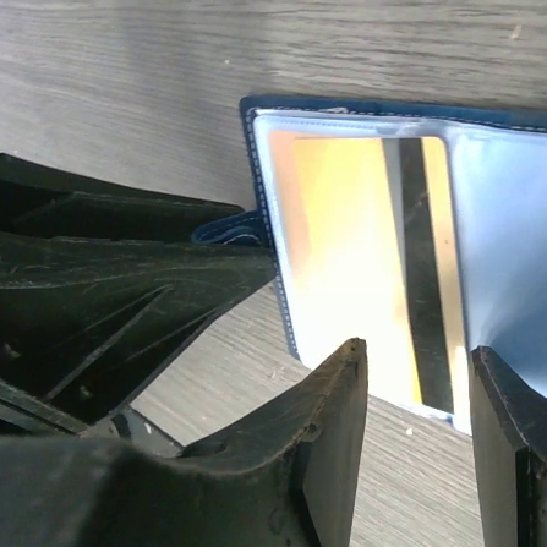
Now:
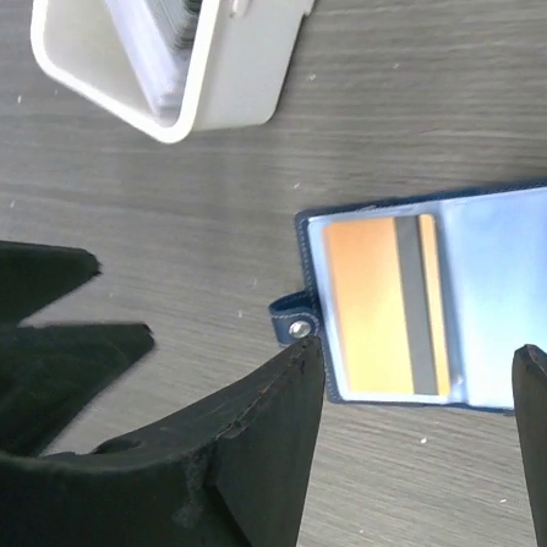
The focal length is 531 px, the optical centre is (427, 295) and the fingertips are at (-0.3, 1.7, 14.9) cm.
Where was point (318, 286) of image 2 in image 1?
[269, 212]
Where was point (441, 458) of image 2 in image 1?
[431, 457]
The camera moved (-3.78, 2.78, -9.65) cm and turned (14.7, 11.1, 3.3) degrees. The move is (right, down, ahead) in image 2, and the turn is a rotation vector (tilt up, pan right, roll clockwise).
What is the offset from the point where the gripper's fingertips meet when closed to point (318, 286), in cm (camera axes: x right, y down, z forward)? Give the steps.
Match in image 1: (269, 212)
Lens distortion: small
Without the rotation = (269, 212) rotated by (-14.7, -11.1, -3.3) degrees = (148, 361)
Disparity in x = 148 - 318 = -170 px
Pixels from centre = 148 - 427 = -279 px
Depth = (focal length * move right - pixels from centre * move ahead) / disparity = (531 * (-3.78) - (-279) * (-9.65)) / (-170) = (-2007.18 - 2692.35) / (-170) = -4699.53 / (-170) = 27.6 cm
Right of the camera = (x - centre x) * depth / focal length = (318 - 427) * 27.6 / 531 = -5.7 cm
Down from the camera = (y - centre y) * depth / focal length = (286 - 295) * 27.6 / 531 = -0.5 cm
Offset = (right, down, depth) - fingertips = (-5.7, -0.5, 27.6) - (-0.3, 1.7, 14.9) = (-5.4, -2.2, 12.7) cm
Between the fingers? no
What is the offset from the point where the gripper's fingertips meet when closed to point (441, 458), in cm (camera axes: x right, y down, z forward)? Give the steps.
Match in image 1: (431, 457)
Lens distortion: small
Without the rotation = (431, 457) rotated by (-14.7, -11.1, -3.3) degrees = (335, 630)
Disparity in y = 630 - 458 = 172 px
Pixels from centre = 630 - 295 = 335 px
Depth = (focal length * move down - pixels from centre * move ahead) / disparity = (531 * 2.78 - 335 * (-9.65)) / 172 = (1476.18 - (-3232.75)) / 172 = 4708.93 / 172 = 27.4 cm
Right of the camera = (x - centre x) * depth / focal length = (441 - 427) * 27.4 / 531 = 0.7 cm
Down from the camera = (y - centre y) * depth / focal length = (458 - 295) * 27.4 / 531 = 8.4 cm
Offset = (right, down, depth) - fingertips = (0.7, 8.4, 27.4) - (-0.3, 1.7, 14.9) = (1.0, 6.7, 12.5) cm
Between the fingers? no
